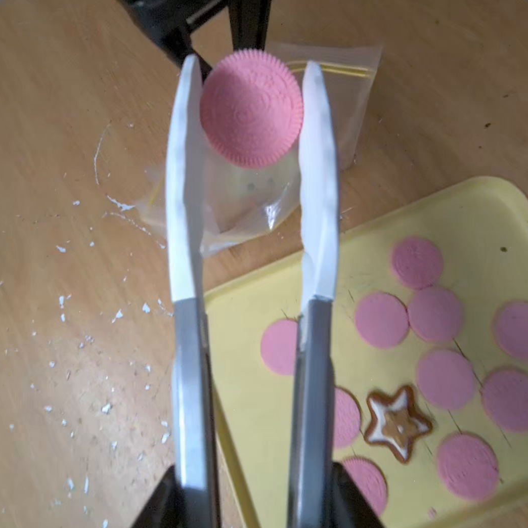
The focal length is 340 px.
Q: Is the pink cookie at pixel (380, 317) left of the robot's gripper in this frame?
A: no
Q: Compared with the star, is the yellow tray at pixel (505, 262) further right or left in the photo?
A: right
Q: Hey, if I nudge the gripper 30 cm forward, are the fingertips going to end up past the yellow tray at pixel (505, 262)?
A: yes
